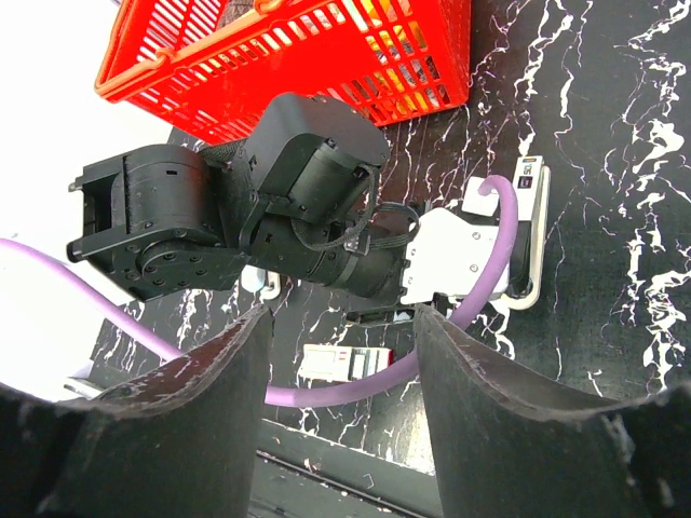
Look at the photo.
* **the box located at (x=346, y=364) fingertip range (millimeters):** 345
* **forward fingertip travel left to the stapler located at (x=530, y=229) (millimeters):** 188
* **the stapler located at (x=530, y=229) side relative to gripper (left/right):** right
